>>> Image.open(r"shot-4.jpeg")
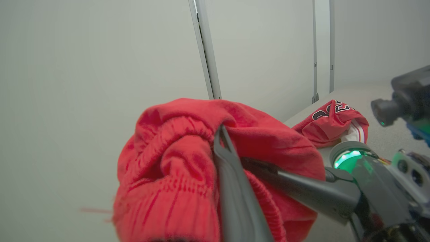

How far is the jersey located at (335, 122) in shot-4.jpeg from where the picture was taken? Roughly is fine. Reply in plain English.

The jersey located at (335, 122) in shot-4.jpeg lies at roughly 17 inches from the camera.

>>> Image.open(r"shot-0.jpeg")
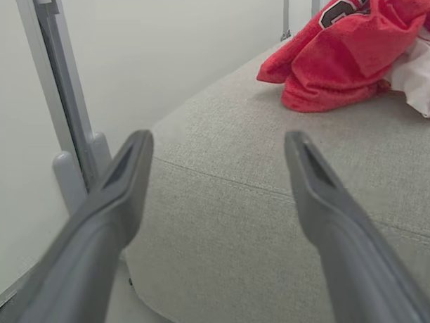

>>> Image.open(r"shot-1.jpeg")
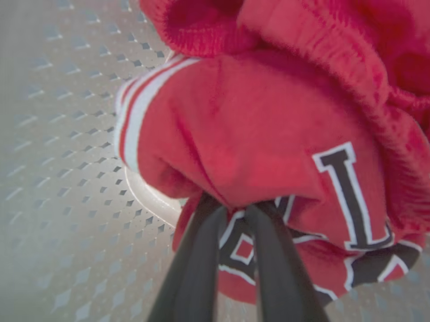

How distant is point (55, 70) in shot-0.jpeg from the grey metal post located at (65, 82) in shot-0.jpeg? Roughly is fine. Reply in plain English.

The distance separating the grey metal post located at (65, 82) in shot-0.jpeg and point (55, 70) in shot-0.jpeg is roughly 1 inch.

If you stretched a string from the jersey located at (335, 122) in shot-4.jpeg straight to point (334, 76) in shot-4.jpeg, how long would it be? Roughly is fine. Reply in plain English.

Point (334, 76) in shot-4.jpeg lies at a distance from the jersey located at (335, 122) in shot-4.jpeg of about 43 inches.

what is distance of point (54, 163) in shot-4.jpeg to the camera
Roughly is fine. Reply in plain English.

The distance between the lens and point (54, 163) in shot-4.jpeg is 18 inches.

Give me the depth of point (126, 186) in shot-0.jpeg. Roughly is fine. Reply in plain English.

The z-distance from the camera to point (126, 186) in shot-0.jpeg is 3 inches.

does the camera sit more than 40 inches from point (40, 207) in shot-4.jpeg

no

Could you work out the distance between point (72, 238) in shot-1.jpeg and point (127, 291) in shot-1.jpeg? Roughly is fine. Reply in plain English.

distance from point (72, 238) in shot-1.jpeg to point (127, 291) in shot-1.jpeg is roughly 2 inches

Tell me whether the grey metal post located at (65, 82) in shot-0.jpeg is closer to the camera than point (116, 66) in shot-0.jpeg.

yes

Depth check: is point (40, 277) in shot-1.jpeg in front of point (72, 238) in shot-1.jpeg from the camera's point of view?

yes

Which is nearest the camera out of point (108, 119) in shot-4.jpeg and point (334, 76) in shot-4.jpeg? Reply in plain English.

Of the two, point (108, 119) in shot-4.jpeg and point (334, 76) in shot-4.jpeg, the one nearest the camera is point (108, 119) in shot-4.jpeg.

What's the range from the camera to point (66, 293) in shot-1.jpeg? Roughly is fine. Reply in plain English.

Point (66, 293) in shot-1.jpeg is at a depth of 5 inches.

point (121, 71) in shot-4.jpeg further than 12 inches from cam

yes

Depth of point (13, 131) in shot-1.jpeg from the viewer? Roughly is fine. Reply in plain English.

The picture puts point (13, 131) in shot-1.jpeg at a depth of 5 inches.

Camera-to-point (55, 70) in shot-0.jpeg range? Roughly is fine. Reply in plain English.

The distance between the lens and point (55, 70) in shot-0.jpeg is 23 inches.

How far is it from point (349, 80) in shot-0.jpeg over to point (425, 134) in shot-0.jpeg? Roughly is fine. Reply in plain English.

As the crow flies, point (349, 80) in shot-0.jpeg to point (425, 134) in shot-0.jpeg is 4 inches.

